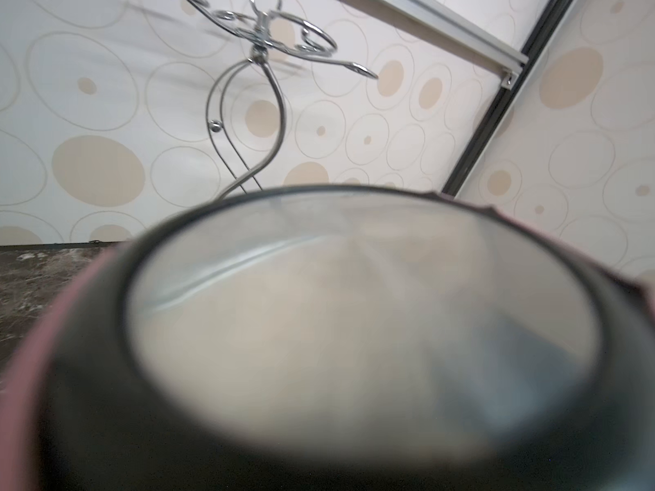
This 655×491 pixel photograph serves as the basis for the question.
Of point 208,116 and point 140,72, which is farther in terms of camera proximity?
point 208,116

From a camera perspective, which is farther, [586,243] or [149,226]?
[586,243]

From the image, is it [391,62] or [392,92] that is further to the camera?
[392,92]

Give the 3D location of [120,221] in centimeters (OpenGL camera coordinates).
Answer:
(-33.8, 3.7, -46.1)

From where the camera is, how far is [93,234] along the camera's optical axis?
452 mm

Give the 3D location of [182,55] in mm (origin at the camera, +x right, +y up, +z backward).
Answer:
(-192, 236, -371)

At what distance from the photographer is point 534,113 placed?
1.949ft

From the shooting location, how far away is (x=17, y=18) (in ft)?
0.976

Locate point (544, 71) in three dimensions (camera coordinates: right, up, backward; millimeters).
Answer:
(468, 350, -573)

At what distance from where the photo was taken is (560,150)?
0.556m

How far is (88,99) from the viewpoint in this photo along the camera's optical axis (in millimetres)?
359

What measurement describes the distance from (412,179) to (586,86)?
365mm

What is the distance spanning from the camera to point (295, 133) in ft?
1.645

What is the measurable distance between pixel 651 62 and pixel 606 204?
224mm

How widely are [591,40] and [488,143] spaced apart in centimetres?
23.6

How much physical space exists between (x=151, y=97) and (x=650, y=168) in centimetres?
80.0

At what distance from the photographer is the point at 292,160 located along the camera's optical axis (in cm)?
53.1

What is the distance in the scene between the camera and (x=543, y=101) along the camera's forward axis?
57.8 centimetres

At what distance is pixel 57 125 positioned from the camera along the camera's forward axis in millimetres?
362

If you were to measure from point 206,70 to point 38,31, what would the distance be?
0.167 metres

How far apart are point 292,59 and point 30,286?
17.96 inches

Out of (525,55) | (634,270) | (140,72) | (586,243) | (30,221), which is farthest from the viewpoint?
(525,55)

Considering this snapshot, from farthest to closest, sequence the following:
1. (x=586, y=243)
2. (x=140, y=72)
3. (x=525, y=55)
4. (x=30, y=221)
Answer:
1. (x=525, y=55)
2. (x=586, y=243)
3. (x=30, y=221)
4. (x=140, y=72)
